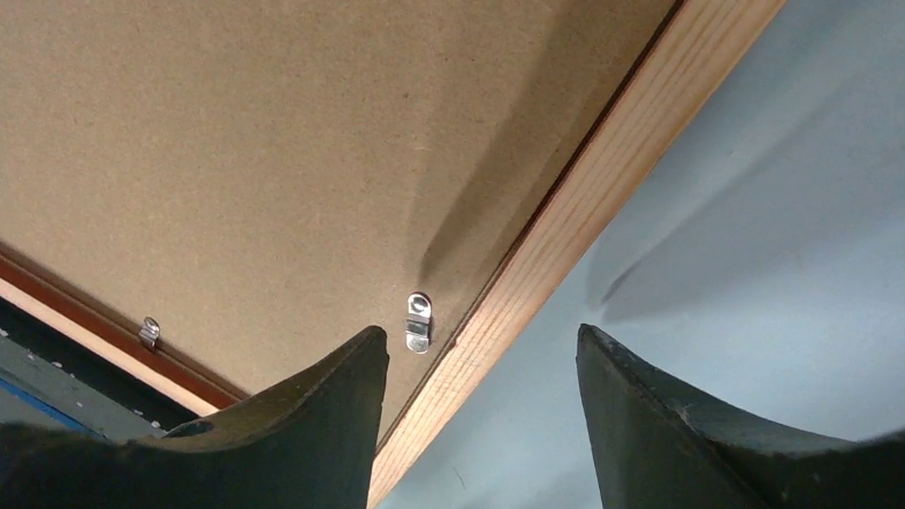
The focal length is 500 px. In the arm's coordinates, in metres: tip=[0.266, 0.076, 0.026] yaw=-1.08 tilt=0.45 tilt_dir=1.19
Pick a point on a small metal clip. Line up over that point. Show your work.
Small metal clip: at (419, 304)
Where the gripper would land: (481, 335)
Offset right in the picture ~ -0.022 m
Offset up in the picture ~ 0.003 m
Picture right, in the arm's axes = (cos(yaw), sin(yaw)) = (cos(-1.08), sin(-1.08)) = (0.471, -0.882)
Picture up, in the arm's axes = (-sin(yaw), cos(yaw)) = (0.882, 0.471)
Move = offset right * picture right + offset up * picture up = -0.022 * (0.471, -0.882) + 0.003 * (0.882, 0.471) = (-0.008, 0.021) m
New position = tip + move = (0.266, 0.076) + (-0.008, 0.021) = (0.258, 0.097) m
Length of the move = sqrt((-0.008)**2 + 0.021**2) = 0.022 m
Lined up already (within 0.02 m)? 0.022 >= 0.02, so no
